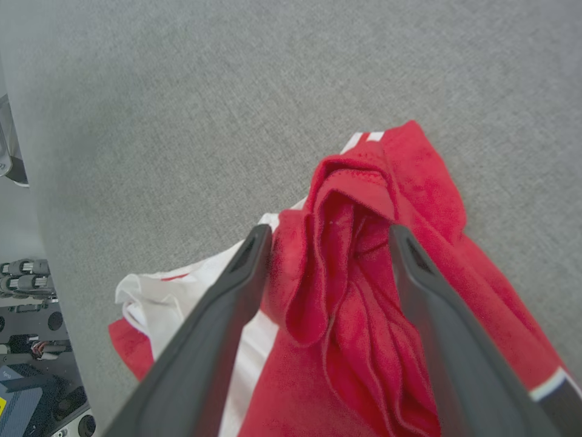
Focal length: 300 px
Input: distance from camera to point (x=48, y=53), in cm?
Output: Maybe 27.5 cm.
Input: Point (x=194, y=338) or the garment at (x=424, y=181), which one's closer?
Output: Point (x=194, y=338) is in front.
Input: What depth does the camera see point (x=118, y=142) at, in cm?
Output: Somewhere near 21.5 cm.
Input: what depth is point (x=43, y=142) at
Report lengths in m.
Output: Around 0.248 m.
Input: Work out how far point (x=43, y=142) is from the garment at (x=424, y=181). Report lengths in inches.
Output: It's about 11.2 in.
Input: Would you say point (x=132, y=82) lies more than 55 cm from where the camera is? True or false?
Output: false
